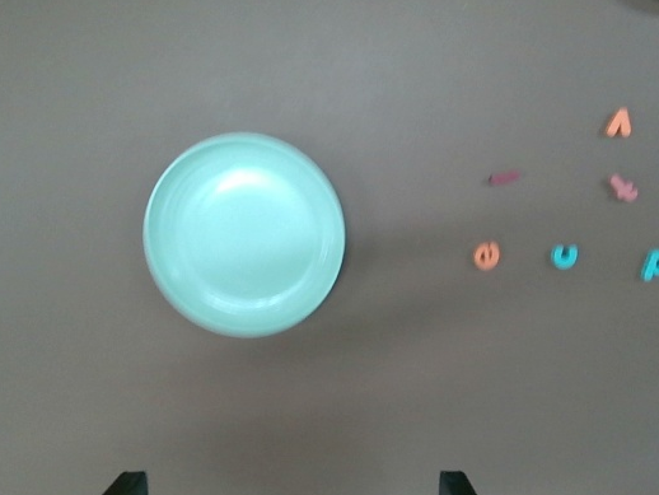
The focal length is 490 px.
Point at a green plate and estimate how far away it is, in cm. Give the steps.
Location: (243, 233)
Edges: (172, 163), (316, 307)
Size in the image = √((316 − 172)² + (307 − 163)²) = 204 px
Physical size ≈ 19.8 cm
Distance from the camera = focal length × physical size ÷ size in the image = 490 × 19.8 ÷ 204 = 47.6 cm
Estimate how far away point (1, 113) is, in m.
0.48
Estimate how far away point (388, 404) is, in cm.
56.2
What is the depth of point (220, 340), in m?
0.54
